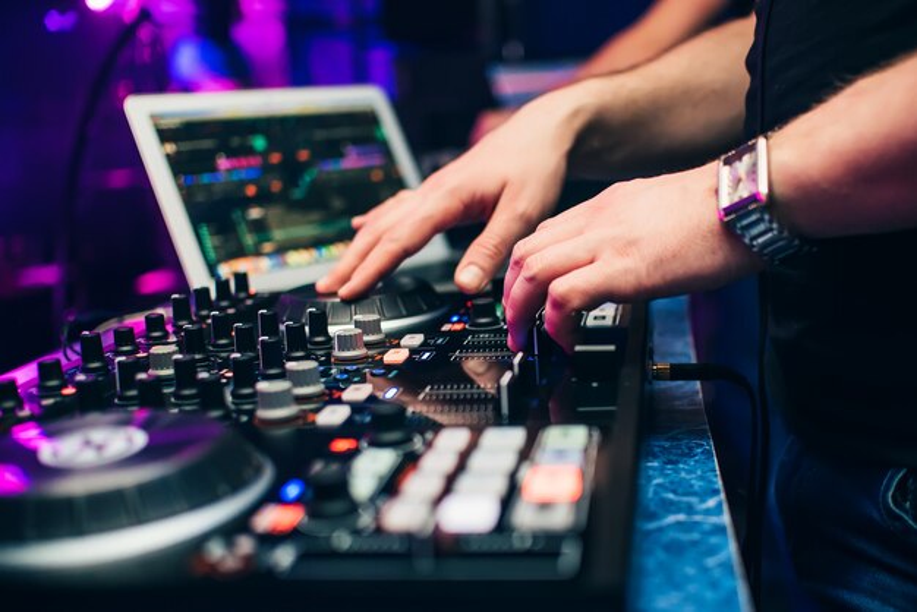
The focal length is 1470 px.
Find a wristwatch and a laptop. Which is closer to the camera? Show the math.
Wristwatch: at (753, 204), depth ≈ 92.0 cm
Laptop: at (271, 176), depth ≈ 134.0 cm
Compare the depths: 92.0 < 134.0
Answer: wristwatch
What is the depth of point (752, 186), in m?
0.92
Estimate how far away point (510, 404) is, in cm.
87.5
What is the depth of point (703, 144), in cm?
133.4
